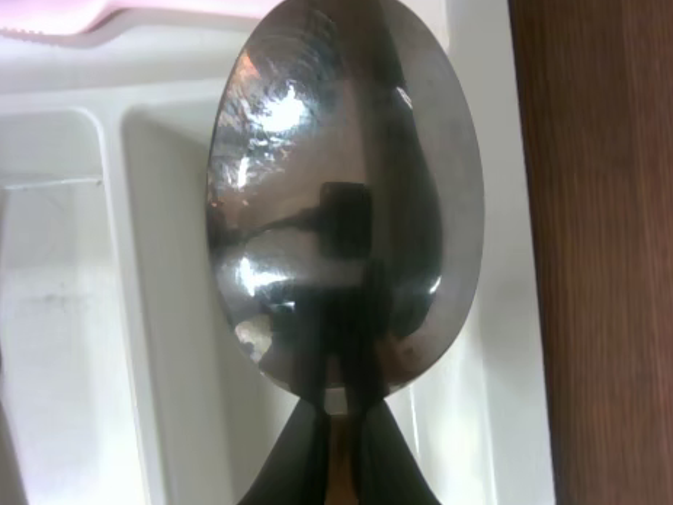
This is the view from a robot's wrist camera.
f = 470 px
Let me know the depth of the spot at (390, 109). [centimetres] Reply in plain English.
7.6 cm from the camera.
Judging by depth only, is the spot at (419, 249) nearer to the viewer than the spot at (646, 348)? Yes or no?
Yes
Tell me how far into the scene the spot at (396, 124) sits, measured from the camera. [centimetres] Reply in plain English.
The depth is 7.7 cm.
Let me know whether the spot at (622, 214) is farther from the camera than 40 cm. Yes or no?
No
